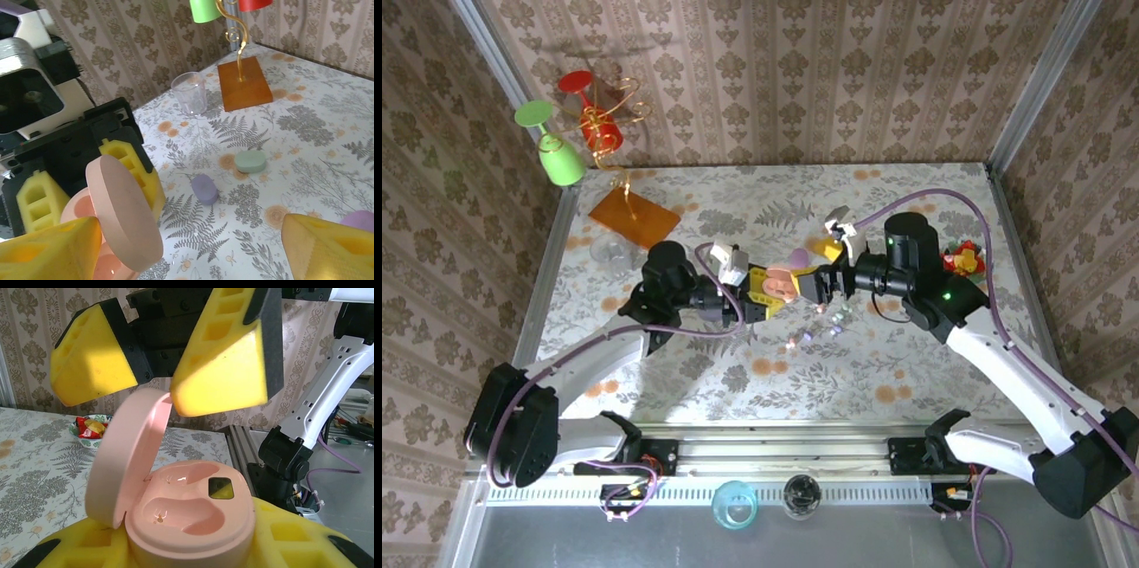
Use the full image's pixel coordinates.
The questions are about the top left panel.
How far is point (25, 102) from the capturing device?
0.385 ft

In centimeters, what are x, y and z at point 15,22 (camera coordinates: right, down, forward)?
(-13.1, -8.9, 17.1)

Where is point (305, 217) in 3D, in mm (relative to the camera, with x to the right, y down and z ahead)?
(44, 29, 85)

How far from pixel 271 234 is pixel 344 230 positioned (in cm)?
32.0

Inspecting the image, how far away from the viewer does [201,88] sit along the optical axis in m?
0.560

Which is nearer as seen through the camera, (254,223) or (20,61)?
(20,61)

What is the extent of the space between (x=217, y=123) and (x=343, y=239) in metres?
0.502

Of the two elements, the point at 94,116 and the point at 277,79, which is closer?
the point at 94,116

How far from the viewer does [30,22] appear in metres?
0.130

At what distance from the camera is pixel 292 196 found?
0.389m

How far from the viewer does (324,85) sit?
550 mm

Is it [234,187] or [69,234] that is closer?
[69,234]

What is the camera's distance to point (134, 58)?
0.707 metres

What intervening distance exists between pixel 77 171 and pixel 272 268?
0.304 meters

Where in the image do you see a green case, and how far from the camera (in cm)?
[250, 162], 43.2 cm

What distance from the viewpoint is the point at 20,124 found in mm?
126

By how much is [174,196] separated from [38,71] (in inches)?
14.96

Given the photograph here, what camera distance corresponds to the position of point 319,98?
0.525m

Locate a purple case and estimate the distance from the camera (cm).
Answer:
(204,190), 41.8 cm
